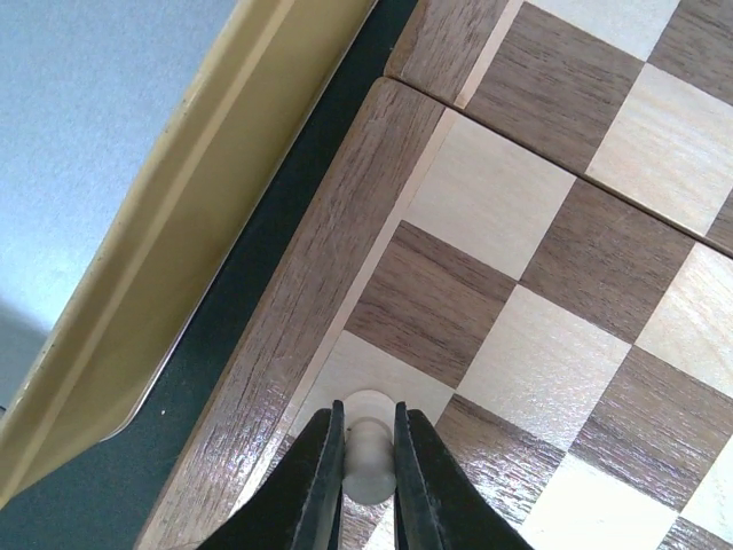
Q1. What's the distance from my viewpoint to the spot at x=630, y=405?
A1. Approximately 105 millimetres.

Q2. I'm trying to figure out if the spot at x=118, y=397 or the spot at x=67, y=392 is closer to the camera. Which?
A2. The spot at x=67, y=392.

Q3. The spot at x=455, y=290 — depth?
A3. Approximately 106 millimetres.

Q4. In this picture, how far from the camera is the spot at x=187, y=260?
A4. Approximately 108 millimetres.

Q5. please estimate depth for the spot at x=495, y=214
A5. Approximately 104 millimetres.

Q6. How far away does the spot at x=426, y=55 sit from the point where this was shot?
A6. Approximately 102 millimetres.

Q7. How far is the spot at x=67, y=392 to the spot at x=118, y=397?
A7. Approximately 29 millimetres.

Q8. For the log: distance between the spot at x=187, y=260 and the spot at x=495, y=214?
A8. Approximately 74 millimetres.

